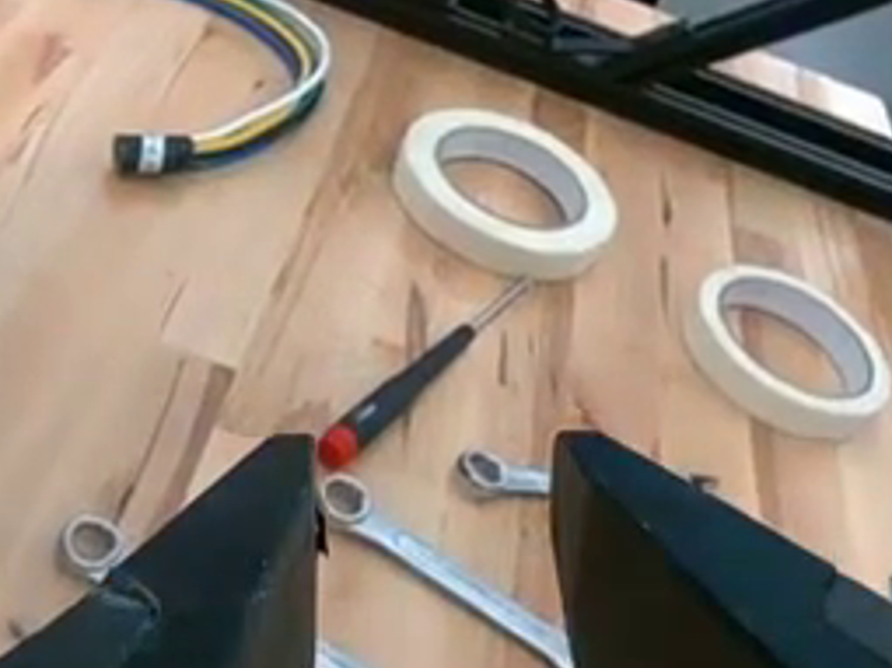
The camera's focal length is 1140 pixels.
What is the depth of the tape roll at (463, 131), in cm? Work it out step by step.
Physical size ≈ 11.0 cm
Opposite edges: (402, 143), (603, 243)
Apparent size = √((603 - 402)² + (243 - 143)²) = 225 px
Distance = focal length · physical size / apparent size = 1140 · 11.0 / 225 = 55.7 cm
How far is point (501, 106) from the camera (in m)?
0.659
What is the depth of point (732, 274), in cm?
56.3
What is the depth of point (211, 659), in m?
0.065
